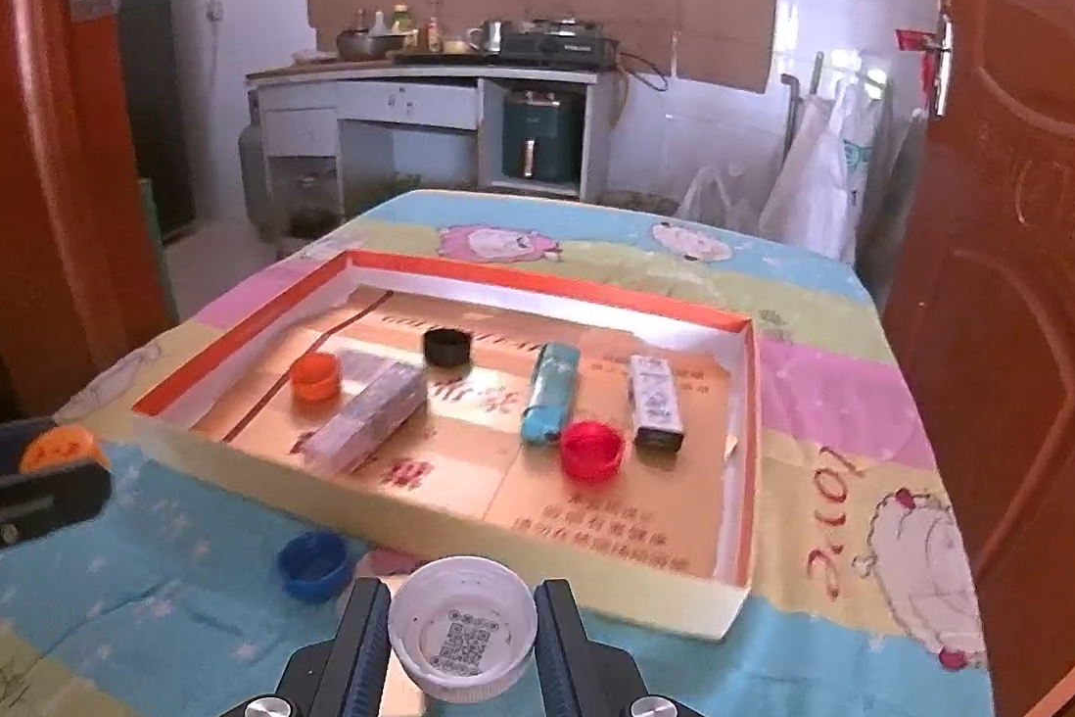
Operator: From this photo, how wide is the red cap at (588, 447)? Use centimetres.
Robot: Roughly 3.2 cm.
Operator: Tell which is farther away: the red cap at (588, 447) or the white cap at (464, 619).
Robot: The red cap.
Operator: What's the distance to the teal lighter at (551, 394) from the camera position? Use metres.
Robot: Roughly 0.312 m.
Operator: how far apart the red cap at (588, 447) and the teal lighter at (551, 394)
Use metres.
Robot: Roughly 0.039 m.
